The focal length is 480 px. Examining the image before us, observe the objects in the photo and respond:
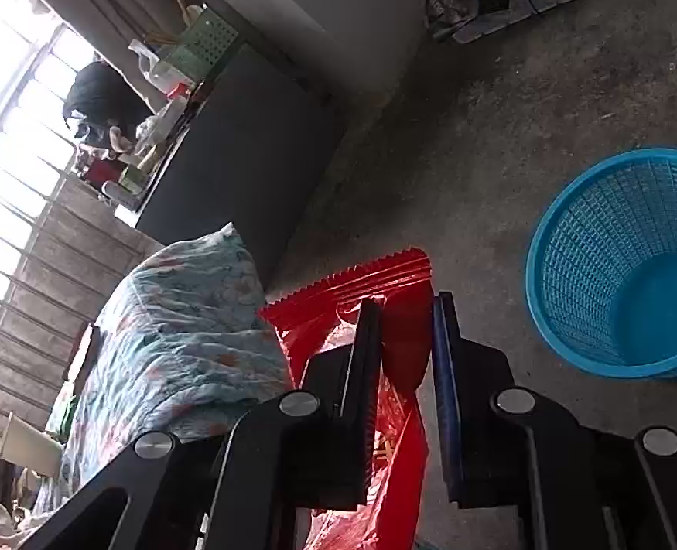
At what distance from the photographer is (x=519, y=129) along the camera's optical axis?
0.877 meters

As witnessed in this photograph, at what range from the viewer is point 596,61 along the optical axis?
0.783m

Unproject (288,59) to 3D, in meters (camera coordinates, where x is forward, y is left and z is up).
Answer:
(1.355, 0.169, 0.654)

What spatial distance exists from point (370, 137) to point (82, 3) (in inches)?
37.82

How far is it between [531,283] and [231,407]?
1.071ft

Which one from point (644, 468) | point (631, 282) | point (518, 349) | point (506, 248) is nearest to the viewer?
point (644, 468)

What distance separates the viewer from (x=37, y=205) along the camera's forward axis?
2.055 m

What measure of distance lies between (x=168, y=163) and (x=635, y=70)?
106.5 centimetres

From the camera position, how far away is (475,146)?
95.3 centimetres

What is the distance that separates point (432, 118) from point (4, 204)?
2.098 m

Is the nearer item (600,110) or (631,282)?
(631,282)

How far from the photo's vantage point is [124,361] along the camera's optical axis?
1.511ft

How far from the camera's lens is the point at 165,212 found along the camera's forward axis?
3.672 feet

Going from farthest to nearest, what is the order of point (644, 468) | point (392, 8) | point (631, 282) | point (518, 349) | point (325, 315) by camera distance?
point (392, 8) → point (518, 349) → point (631, 282) → point (325, 315) → point (644, 468)

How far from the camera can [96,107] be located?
1409 mm

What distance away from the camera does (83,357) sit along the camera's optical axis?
1.811 ft

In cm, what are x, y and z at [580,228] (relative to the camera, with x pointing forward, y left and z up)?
(51.6, -28.8, 4.9)

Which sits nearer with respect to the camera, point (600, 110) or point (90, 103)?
point (600, 110)

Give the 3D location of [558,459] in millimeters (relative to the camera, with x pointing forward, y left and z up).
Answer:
(66, -33, -31)

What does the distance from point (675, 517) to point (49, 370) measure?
110.67 inches

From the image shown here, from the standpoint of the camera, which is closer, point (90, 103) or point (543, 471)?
point (543, 471)

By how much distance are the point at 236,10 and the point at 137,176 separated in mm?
576

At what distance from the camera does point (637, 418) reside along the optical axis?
0.518 meters
